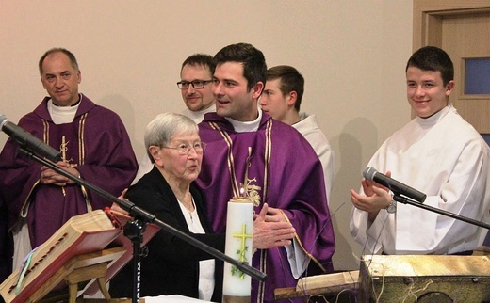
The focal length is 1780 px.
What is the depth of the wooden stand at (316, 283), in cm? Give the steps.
Endpoints: (274, 291), (358, 279)
Actual size: about 31.0 cm
Apparent size = sqrt((358 - 274)^2 + (291 - 279)^2) = 85 px
Distance from the camera = focal length * actual size / apparent size = 1780 * 31.0 / 85 = 649.2 cm
